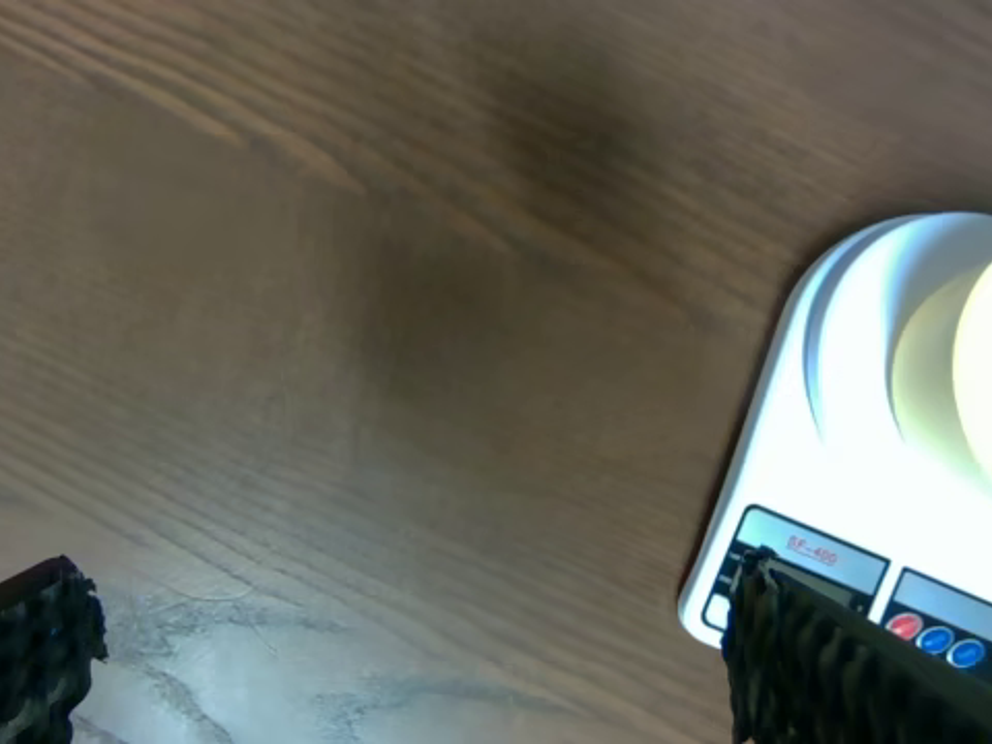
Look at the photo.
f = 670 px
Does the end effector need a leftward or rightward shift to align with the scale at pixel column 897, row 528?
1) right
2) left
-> 1) right
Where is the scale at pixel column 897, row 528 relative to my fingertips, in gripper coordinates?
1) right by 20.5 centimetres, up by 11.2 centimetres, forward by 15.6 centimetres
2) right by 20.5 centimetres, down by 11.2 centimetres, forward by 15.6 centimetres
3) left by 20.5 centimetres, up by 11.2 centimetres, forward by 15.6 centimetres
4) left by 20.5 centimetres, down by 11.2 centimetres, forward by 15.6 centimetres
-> 2) right by 20.5 centimetres, down by 11.2 centimetres, forward by 15.6 centimetres
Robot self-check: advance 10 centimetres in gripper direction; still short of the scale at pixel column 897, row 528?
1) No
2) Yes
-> 2) Yes
